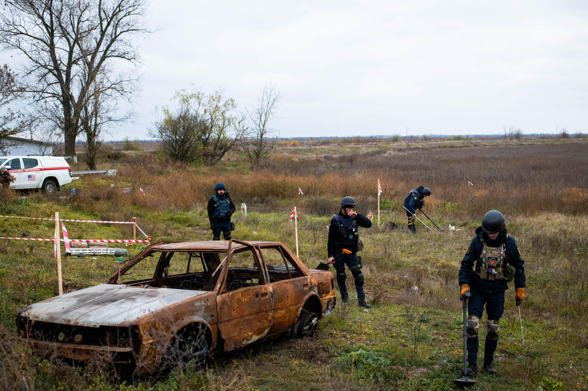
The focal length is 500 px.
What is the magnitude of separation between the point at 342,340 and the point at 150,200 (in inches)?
559

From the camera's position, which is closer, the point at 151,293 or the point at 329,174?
the point at 151,293

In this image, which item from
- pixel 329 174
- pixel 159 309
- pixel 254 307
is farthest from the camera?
pixel 329 174

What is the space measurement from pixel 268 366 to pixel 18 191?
16671 millimetres

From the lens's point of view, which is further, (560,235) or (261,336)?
(560,235)

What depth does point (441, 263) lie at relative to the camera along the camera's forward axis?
1146cm

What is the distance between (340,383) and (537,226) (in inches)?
471

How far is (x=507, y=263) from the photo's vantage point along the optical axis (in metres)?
5.32

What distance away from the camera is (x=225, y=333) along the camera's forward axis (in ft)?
16.4

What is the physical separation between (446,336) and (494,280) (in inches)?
71.7

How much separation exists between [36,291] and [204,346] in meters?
3.88

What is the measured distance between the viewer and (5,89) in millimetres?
23969

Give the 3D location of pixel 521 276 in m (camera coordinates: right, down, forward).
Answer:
(2.48, 0.89, 5.49)

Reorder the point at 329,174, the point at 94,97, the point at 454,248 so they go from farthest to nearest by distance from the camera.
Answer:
the point at 94,97 > the point at 329,174 > the point at 454,248

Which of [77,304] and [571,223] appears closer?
[77,304]

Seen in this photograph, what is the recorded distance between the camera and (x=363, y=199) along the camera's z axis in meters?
20.4

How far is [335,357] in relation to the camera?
5633 mm

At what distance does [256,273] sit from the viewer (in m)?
6.40

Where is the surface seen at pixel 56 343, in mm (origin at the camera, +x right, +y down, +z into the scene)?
(-1983, 1241, 4199)

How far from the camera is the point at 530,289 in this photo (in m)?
9.51

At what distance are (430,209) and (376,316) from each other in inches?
454

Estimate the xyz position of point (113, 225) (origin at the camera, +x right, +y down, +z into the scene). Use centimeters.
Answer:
(-542, 89, 1506)

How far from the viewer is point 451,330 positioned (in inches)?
281
